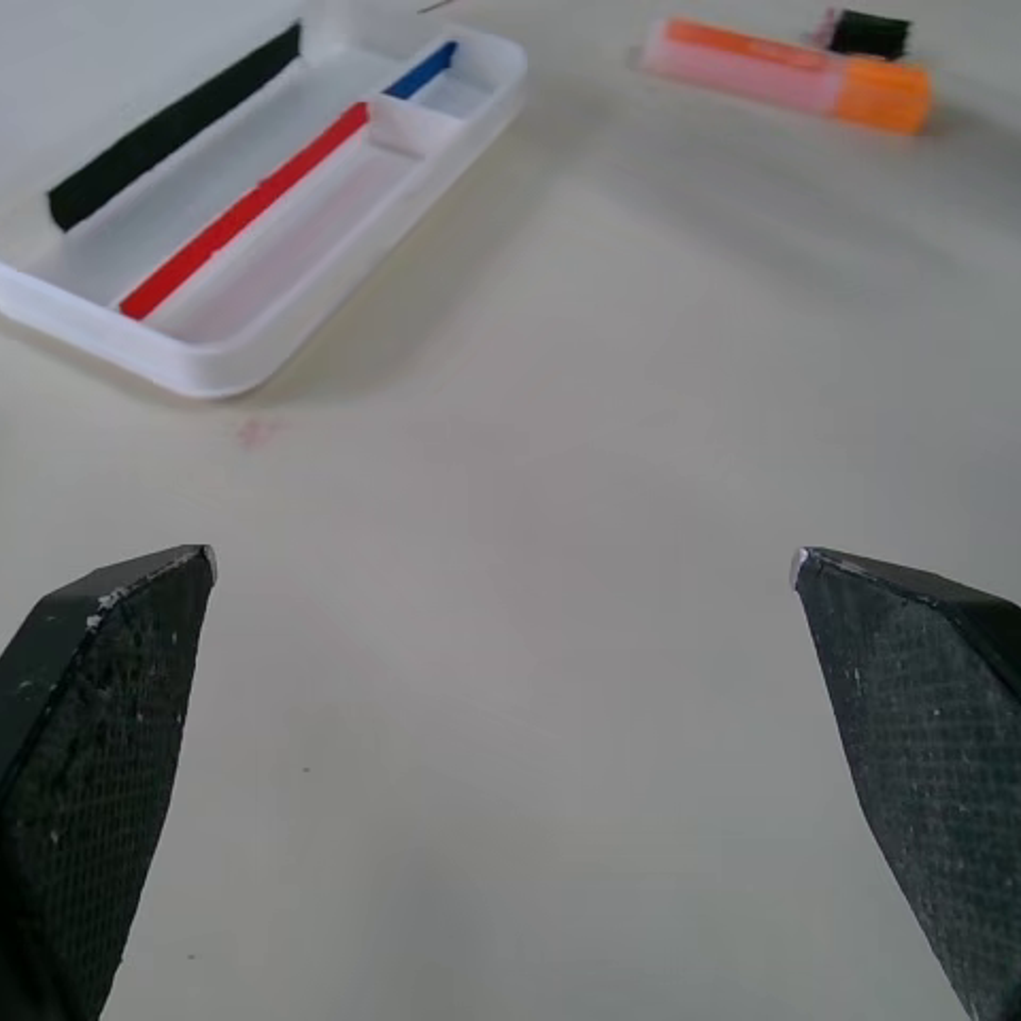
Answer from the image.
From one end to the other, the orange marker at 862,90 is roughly 11.8 centimeters.
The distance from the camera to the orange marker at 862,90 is 34.2 centimeters.
